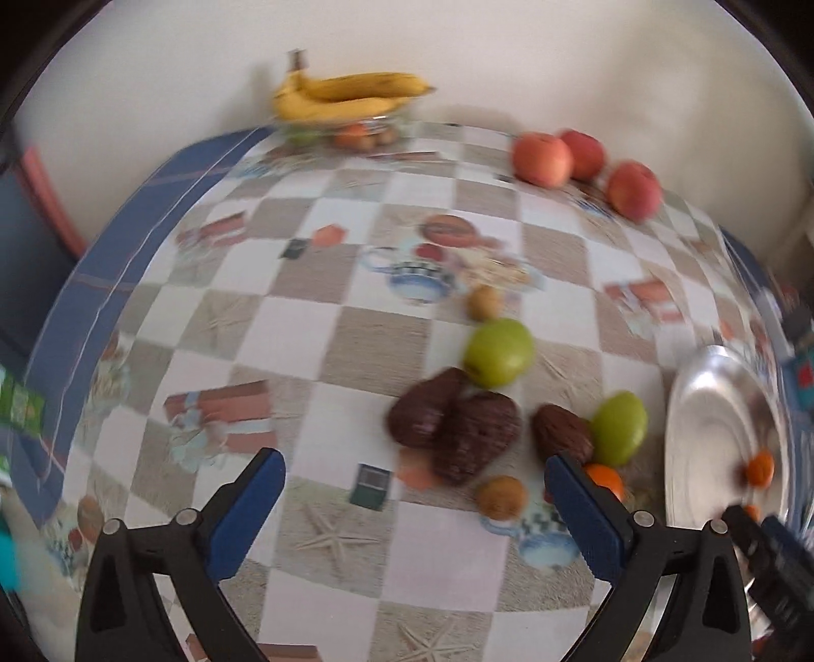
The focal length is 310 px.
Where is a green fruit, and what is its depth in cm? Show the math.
Position in the image: (498, 355)
Endpoints: (477, 328), (517, 376)
Size in the image = √((517 - 477)² + (376 - 328)²) = 62 px
Physical size ≈ 3.5 cm
Distance = focal length × physical size / size in the image = 310 × 3.5 / 62 = 17.5 cm
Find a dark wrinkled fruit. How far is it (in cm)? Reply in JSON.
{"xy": [416, 414], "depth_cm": 15.3}
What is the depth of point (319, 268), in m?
0.23
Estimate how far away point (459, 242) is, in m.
0.24
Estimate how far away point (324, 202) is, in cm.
26.9
